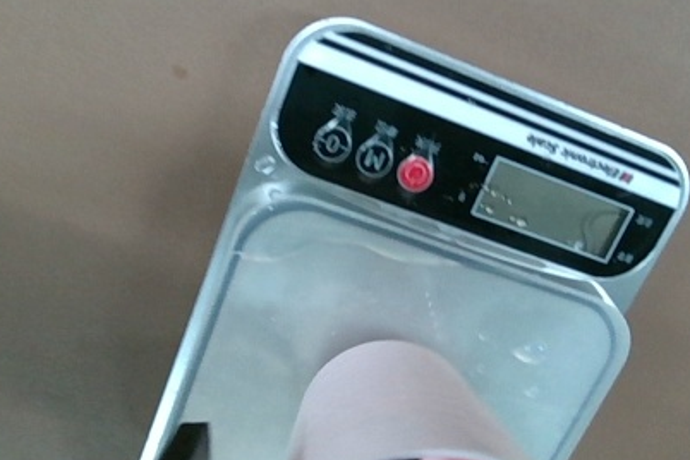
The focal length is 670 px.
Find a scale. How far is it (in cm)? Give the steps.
Location: (428, 203)
Edge pixels: (212, 259), (594, 410)
Apparent size = √((594 − 212)² + (410 − 259)²) = 411 px
Real size ≈ 14.6 cm
Distance = focal length × real size ÷ apparent size = 670 × 14.6 ÷ 411 = 23.8 cm
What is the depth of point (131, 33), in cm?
21.9
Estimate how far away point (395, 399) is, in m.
0.174
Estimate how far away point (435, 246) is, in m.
0.214
